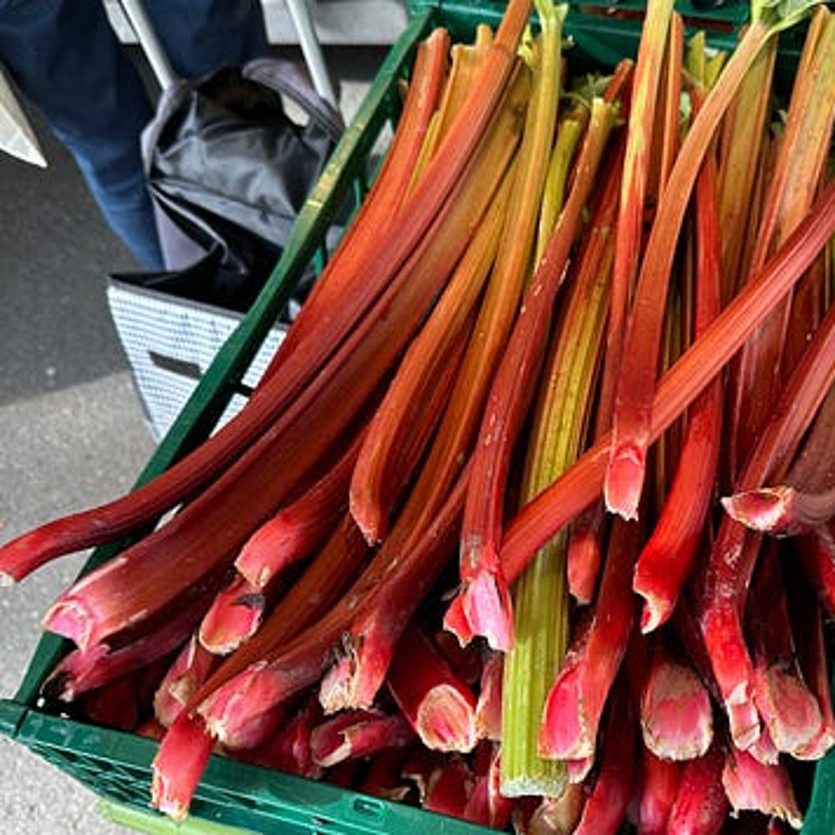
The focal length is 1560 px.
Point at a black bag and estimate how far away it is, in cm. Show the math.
Location: (233, 177)
Edges: (188, 296), (275, 59)
Size in pixels = √((275 - 188)² + (296 - 59)²) = 252 px
Actual size ≈ 21.3 cm
Distance = focal length · actual size / size in pixels = 1560 · 21.3 / 252 = 131.9 cm
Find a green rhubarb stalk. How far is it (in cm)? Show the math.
Location: (550, 559)
Edges: (517, 793), (582, 273)
Size in pixels = √((582 - 517)² + (793 - 273)²) = 524 px
Actual size ≈ 29.1 cm
Distance = focal length · actual size / size in pixels = 1560 · 29.1 / 524 = 86.6 cm
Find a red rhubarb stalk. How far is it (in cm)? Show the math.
Location: (268, 453)
Edges: (80, 646), (512, 125)
Size in pixels = √((512 - 80)² + (646 - 125)²) = 677 px
Actual size ≈ 39.4 cm
Distance = focal length · actual size / size in pixels = 1560 · 39.4 / 677 = 90.8 cm
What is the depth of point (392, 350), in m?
0.98
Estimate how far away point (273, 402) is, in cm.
94.2
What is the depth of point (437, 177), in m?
1.03
